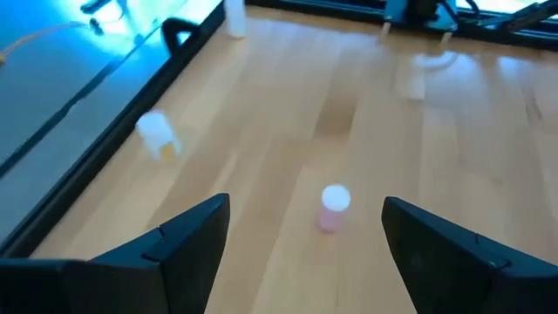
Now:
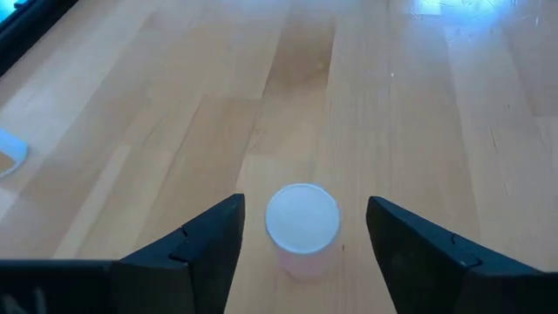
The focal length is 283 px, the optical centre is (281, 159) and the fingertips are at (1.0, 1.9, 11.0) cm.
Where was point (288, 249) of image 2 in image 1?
[330, 210]
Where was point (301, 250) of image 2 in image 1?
[335, 211]
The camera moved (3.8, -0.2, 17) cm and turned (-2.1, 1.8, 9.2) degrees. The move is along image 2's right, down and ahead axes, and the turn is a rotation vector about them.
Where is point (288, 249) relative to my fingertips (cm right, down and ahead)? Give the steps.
Match in image 1: (330, 210)
Lens distortion: small
Without the rotation = (330, 210) rotated by (2.1, -1.8, -9.2) degrees = (327, 191)
Parallax in y = 191 - 249 = -58 px
Pixels from centre = 191 - 159 = 32 px
Depth = (focal length * move down - pixels from centre * move ahead) / parallax = (283 * (-0.2) - 32 * 17) / (-58) = (-56.6 - 544) / (-58) = -600.6 / (-58) = 10.4 cm
Right of the camera = (x - centre x) * depth / focal length = (288 - 281) * 10.4 / 283 = 0.3 cm
Down from the camera = (y - centre y) * depth / focal length = (249 - 159) * 10.4 / 283 = 3.3 cm
Offset = (right, down, depth) - fingertips = (0.3, 3.3, 10.4) - (1.0, 1.9, 11.0) = (-0.7, 1.4, -0.6) cm
If I closed now, would that point be between the fingertips? maybe
